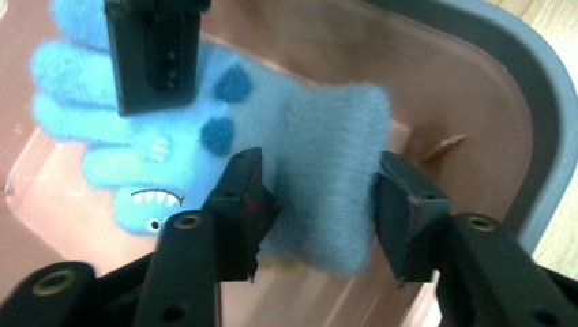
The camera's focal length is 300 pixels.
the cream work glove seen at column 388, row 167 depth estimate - not in this picture
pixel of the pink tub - column 479, row 89
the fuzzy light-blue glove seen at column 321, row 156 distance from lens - 10.5 cm
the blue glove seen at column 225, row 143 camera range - 11.4 cm
